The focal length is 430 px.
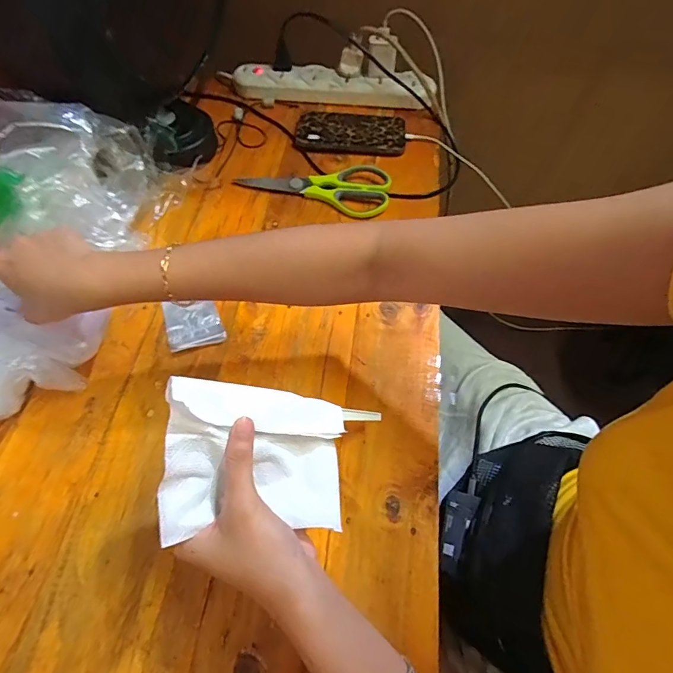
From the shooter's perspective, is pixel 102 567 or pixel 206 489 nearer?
pixel 206 489

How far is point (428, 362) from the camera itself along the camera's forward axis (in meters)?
0.425

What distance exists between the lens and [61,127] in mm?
410

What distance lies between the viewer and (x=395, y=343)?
0.438 metres

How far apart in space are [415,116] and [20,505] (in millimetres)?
668

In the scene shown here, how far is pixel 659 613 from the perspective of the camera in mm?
204

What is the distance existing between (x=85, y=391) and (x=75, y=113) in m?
0.274

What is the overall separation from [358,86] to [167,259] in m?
0.468

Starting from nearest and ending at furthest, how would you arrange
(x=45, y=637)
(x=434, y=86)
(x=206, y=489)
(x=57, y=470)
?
(x=206, y=489) < (x=45, y=637) < (x=57, y=470) < (x=434, y=86)

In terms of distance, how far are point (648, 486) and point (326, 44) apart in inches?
25.47

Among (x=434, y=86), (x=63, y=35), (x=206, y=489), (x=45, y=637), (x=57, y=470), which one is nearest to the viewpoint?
(x=206, y=489)

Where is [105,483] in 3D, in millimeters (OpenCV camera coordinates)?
(-199, 127, 367)

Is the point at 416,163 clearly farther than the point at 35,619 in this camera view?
Yes

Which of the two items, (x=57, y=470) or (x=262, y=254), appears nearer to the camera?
(x=262, y=254)

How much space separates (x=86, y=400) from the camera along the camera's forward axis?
0.405 metres

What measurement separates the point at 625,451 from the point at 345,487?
208 mm

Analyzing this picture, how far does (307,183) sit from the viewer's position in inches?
21.48

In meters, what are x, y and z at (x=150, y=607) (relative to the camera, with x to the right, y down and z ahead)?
(-0.141, 0.205, 0.322)

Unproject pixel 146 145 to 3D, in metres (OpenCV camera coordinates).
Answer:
(-0.228, -0.229, 0.510)

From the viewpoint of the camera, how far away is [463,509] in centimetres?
43.4

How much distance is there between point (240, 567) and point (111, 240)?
34.9 cm

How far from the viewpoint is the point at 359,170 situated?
55.6 centimetres

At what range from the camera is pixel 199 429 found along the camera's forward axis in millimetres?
270
